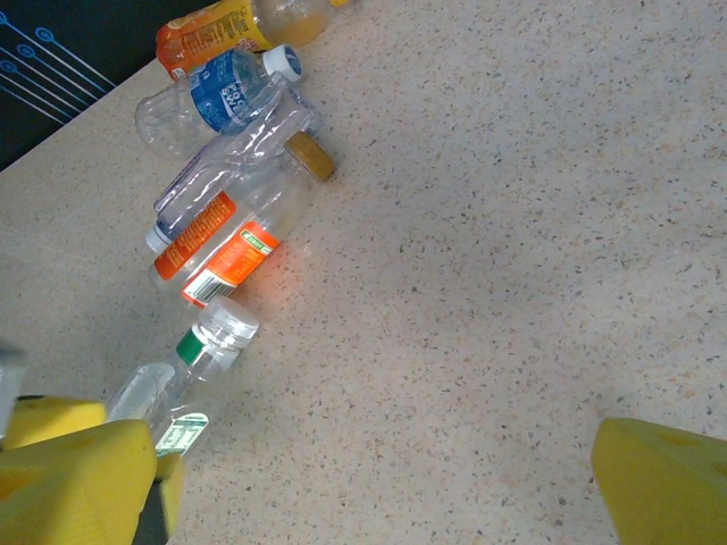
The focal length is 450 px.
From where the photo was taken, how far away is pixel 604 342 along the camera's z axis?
0.767 feet

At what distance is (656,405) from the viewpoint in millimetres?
215

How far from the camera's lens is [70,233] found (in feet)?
1.72

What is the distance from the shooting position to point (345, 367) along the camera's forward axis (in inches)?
11.87

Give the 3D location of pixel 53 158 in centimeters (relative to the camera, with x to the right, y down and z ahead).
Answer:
(-42.8, -16.3, 60.5)

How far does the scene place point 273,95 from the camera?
0.37 m

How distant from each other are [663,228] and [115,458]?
0.869 ft

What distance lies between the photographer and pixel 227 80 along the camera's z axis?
36.5cm

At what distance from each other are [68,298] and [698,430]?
560 mm

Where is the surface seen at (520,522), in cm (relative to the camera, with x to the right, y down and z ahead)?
(8.0, 12.7, 22.7)

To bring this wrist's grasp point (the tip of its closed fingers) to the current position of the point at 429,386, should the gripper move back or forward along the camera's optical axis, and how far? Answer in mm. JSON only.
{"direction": "forward", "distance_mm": 177}

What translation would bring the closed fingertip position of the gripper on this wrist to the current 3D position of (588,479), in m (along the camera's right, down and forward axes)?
(0.110, 0.066, 0.126)

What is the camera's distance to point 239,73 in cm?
36.5

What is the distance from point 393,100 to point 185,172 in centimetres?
17.8

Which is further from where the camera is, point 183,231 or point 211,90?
point 211,90

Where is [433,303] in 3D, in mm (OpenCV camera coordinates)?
(44, 17, 286)

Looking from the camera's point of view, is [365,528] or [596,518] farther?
[365,528]

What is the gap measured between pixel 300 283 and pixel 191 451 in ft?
0.51

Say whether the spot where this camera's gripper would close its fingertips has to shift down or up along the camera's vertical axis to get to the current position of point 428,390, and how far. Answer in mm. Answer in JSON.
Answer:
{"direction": "down", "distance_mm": 34}

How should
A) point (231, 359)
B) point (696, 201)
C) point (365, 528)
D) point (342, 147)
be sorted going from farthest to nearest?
1. point (342, 147)
2. point (231, 359)
3. point (365, 528)
4. point (696, 201)

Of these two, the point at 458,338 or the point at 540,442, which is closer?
the point at 540,442

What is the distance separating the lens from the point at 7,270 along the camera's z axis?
22.52 inches

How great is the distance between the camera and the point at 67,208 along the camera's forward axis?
0.55 meters

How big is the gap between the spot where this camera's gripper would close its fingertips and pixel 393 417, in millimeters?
191

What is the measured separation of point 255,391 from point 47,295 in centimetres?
34.1

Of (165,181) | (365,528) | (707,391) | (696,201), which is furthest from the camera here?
(165,181)

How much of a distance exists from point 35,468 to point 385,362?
23.0 centimetres
